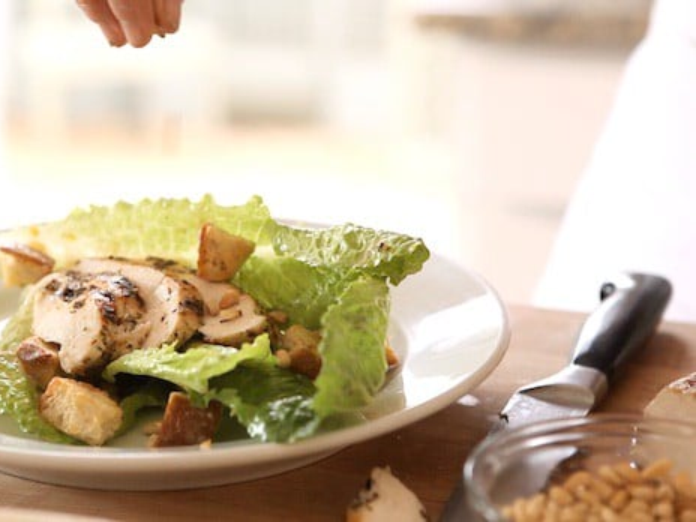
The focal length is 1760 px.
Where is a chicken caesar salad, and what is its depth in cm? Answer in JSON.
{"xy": [177, 321], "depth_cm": 67.7}
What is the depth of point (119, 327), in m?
0.684
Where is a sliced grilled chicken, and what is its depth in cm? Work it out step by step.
Position in the image: (156, 296)
Opposite edges: (89, 258), (197, 329)
Size in pixels = √((197 − 89)² + (329 − 258)²) = 129 px
True size ≈ 5.1 cm
Depth = focal length × true size ÷ size in pixels = 1760 × 5.1 ÷ 129 = 69.6 cm
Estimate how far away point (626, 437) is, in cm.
58.1
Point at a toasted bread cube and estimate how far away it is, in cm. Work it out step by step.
Position in the image: (80, 410)
Opposite edges: (42, 393), (119, 428)
Size in pixels = √((119 − 42)² + (428 − 393)²) = 85 px
True size ≈ 3.1 cm
Depth = focal length × true size ÷ size in pixels = 1760 × 3.1 ÷ 85 = 64.2 cm
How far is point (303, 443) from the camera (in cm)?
60.9
